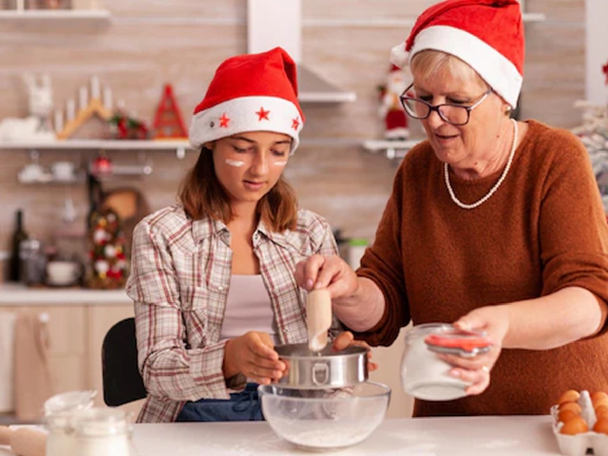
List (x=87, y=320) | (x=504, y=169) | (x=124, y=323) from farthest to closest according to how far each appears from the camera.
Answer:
(x=87, y=320)
(x=124, y=323)
(x=504, y=169)

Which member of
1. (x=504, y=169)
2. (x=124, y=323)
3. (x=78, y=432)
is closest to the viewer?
(x=78, y=432)

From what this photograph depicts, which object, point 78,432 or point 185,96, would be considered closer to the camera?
point 78,432

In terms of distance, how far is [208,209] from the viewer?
6.20 ft

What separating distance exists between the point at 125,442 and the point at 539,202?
2.68 feet

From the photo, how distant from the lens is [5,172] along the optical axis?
13.8ft

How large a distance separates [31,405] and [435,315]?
2431 millimetres

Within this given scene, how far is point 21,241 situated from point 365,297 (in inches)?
109

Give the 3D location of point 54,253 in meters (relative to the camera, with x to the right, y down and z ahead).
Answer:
(-1.09, 0.11, 4.07)

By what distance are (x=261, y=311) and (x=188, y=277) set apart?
0.16m

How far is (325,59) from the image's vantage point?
425 cm

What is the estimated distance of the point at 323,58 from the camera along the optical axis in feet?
14.0

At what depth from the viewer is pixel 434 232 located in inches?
68.4

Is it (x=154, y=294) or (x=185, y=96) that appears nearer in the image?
(x=154, y=294)

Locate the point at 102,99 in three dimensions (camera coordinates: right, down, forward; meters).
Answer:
(-0.91, -0.58, 4.20)

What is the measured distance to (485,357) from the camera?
4.16ft

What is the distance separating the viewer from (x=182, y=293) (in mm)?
1797

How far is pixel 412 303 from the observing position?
5.85 ft

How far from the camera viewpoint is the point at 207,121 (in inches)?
75.2

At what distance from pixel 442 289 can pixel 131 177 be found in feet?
9.04

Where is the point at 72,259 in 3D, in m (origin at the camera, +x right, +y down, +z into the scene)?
(-1.02, 0.14, 4.11)

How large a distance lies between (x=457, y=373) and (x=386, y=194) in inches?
122

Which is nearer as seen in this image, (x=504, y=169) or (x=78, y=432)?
(x=78, y=432)
